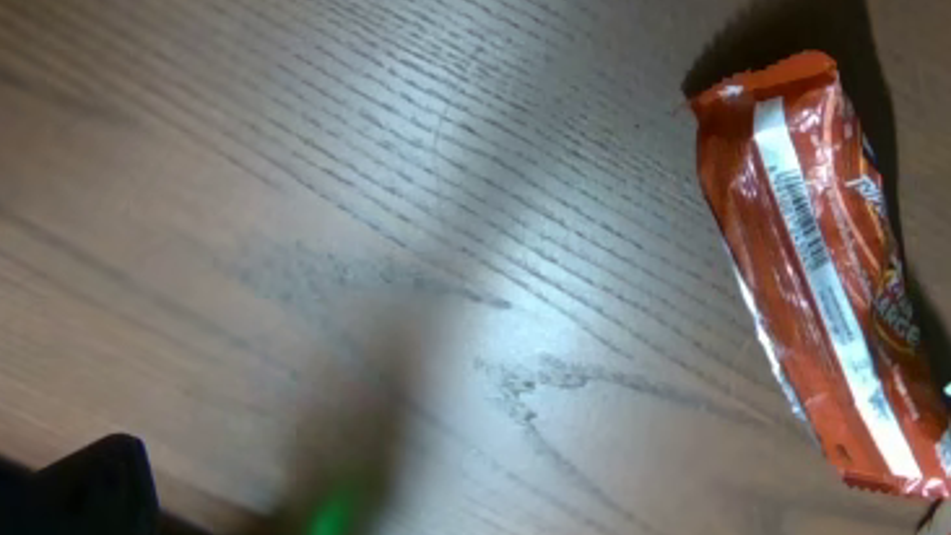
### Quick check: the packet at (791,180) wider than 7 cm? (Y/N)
N.

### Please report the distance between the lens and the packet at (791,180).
The camera is 23.6 cm from the packet at (791,180).

